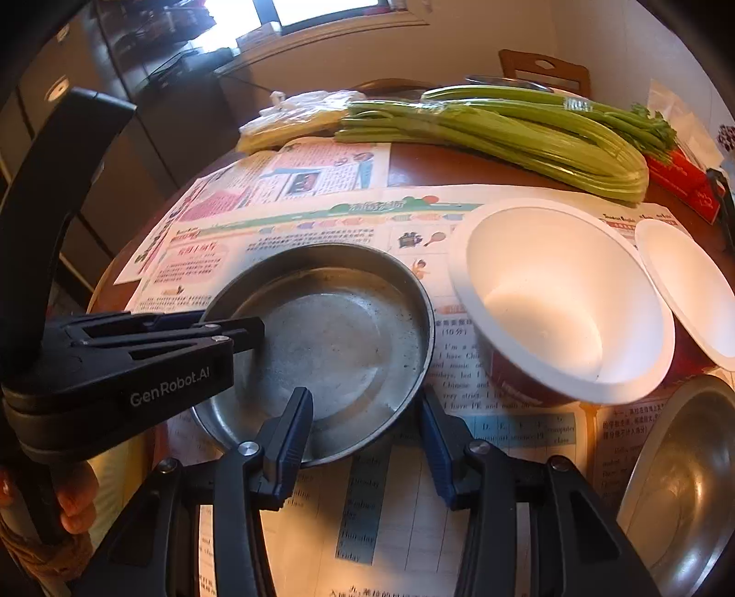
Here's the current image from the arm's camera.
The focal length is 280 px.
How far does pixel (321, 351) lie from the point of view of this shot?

about 5.9 in

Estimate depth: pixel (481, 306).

about 3.4 in

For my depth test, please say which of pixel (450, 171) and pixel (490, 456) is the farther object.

pixel (450, 171)

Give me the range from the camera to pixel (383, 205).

about 8.8 in

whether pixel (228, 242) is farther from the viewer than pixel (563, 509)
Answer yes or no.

yes

